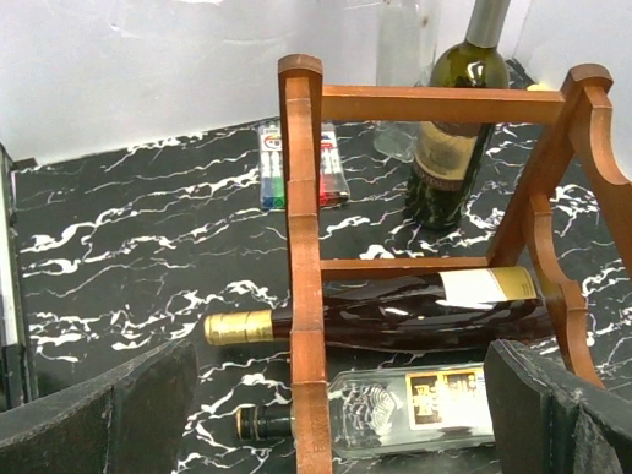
One statement says the wine rack at (572,110) is right of the image centre; another says it is left. Which should be accepted, the second or the first? the first
Which side of the wine rack at (572,110) do I nudge, left or right, so it ends up closer to the middle of the image? right
